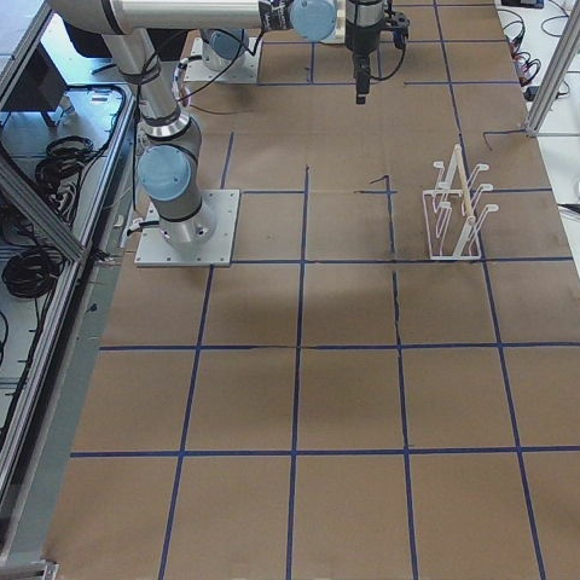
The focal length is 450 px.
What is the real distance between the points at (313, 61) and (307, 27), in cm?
95.8
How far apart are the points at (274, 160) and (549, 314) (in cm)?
88.8
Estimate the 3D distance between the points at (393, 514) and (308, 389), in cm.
30.7
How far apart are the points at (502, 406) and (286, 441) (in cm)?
47.7
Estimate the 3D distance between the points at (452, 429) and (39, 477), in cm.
161.7
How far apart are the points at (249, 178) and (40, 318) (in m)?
1.179
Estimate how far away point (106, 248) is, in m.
2.151
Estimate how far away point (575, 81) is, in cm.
164.6
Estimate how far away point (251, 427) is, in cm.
97.3
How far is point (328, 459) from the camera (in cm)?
93.6
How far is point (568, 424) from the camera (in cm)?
96.8
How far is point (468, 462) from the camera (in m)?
0.932
